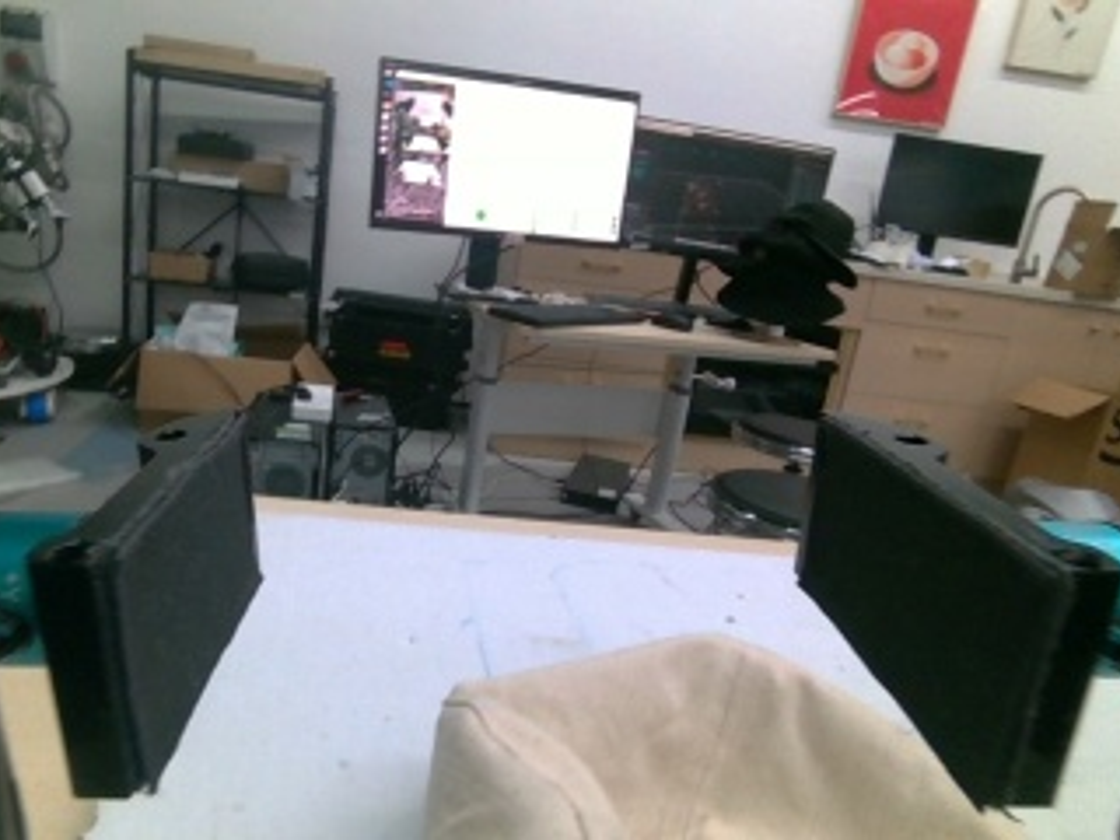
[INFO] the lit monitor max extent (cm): 64.2
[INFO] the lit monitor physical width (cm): 36.7
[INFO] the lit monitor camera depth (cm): 181.8
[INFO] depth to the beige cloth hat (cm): 25.4
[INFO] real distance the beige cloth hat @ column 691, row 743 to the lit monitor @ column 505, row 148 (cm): 174.0
